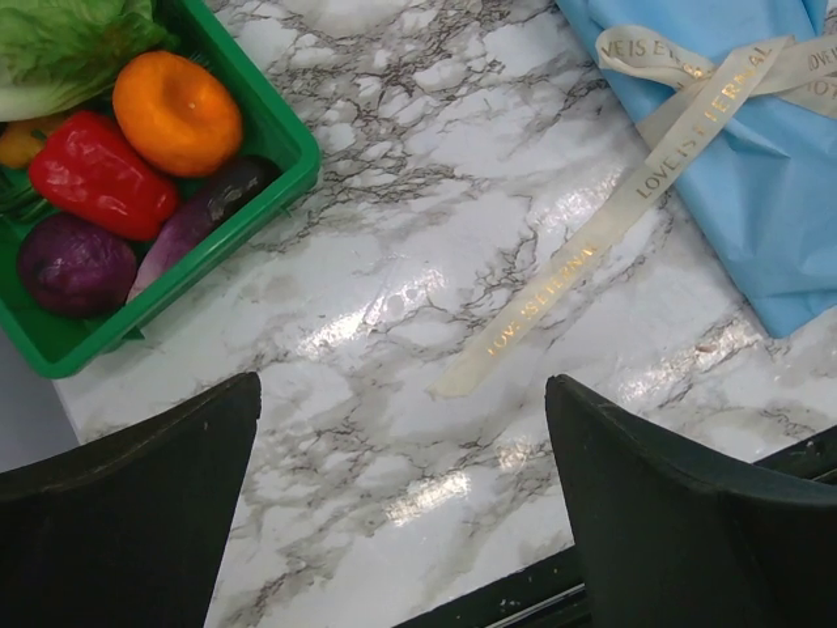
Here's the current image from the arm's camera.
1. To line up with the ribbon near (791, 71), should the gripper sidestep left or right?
right
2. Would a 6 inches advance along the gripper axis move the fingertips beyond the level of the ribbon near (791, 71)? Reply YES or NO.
NO
